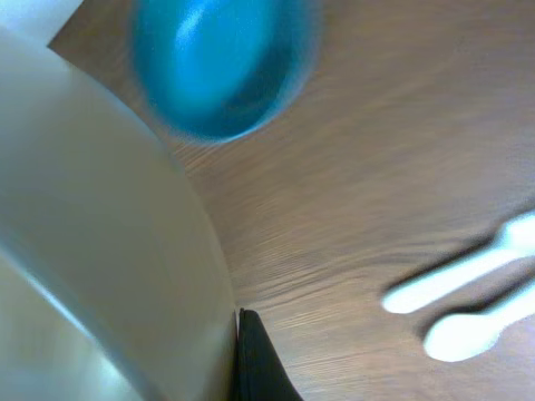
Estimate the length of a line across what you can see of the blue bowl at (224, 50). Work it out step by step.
True size ≈ 17.2 cm
Edges: (137, 71), (308, 71)
Size in the image = 308 - 137 = 171 px
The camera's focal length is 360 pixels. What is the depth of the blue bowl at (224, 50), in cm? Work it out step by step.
Depth = focal length · true size / size in the image = 360 · 17.2 / 171 = 36.2 cm
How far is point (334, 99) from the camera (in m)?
0.318
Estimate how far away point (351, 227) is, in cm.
33.5
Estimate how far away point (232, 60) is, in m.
0.354
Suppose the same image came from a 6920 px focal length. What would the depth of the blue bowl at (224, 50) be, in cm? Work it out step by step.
Depth = focal length · true size / size in the image = 6920 · 17.2 / 171 = 696.0 cm
